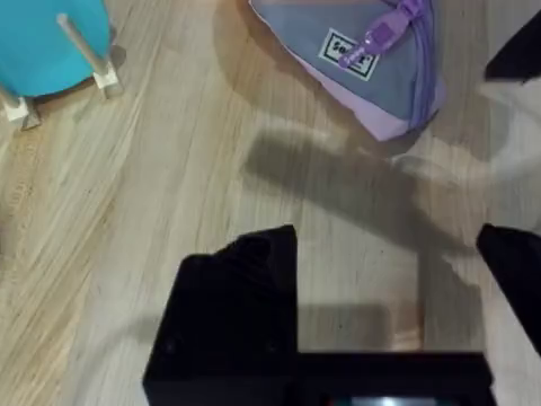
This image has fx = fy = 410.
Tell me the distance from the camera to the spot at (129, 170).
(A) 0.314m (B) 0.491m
(A) 0.314m
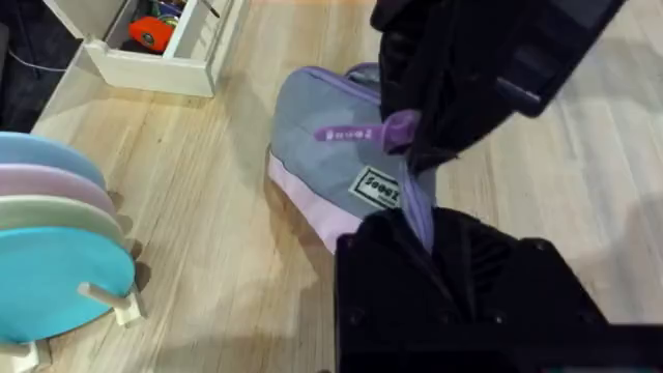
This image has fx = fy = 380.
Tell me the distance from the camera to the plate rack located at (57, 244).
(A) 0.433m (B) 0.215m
(B) 0.215m
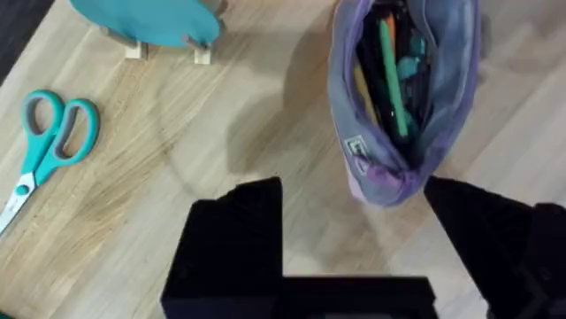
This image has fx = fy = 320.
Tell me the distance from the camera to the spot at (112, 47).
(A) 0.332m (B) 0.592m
(A) 0.332m
